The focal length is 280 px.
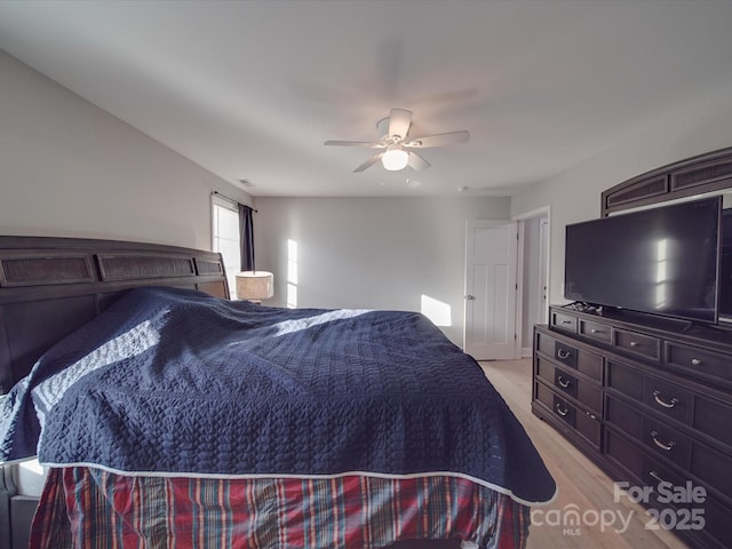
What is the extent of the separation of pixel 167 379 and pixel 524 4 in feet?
6.96

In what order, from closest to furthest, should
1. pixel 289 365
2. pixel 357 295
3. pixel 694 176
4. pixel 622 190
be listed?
pixel 289 365 → pixel 694 176 → pixel 622 190 → pixel 357 295

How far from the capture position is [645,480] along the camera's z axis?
1622 millimetres

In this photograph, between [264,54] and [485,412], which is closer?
[485,412]

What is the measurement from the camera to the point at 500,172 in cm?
316

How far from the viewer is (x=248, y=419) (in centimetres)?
106

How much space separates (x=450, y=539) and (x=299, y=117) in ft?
8.04

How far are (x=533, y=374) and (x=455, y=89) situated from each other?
8.25ft

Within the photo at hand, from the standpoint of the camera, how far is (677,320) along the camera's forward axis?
5.78 ft

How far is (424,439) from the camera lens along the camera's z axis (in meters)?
1.05

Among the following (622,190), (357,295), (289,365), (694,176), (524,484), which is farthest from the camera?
(357,295)

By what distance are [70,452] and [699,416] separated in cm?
275

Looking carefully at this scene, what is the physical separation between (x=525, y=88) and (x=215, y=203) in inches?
128

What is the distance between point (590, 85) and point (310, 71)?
1.61 meters

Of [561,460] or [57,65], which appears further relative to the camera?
[561,460]

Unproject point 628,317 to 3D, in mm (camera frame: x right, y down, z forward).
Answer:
(1841, 301, 1968)

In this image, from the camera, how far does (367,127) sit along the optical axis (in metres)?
2.13

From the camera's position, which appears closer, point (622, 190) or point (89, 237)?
point (89, 237)

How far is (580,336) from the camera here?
7.11 feet

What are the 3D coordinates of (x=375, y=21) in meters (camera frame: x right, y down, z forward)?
(0.04, -1.10, 1.22)

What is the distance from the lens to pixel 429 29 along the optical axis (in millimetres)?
1254

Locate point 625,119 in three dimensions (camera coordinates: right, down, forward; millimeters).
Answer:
(1863, -1114, 2018)

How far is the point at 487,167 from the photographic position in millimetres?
3010
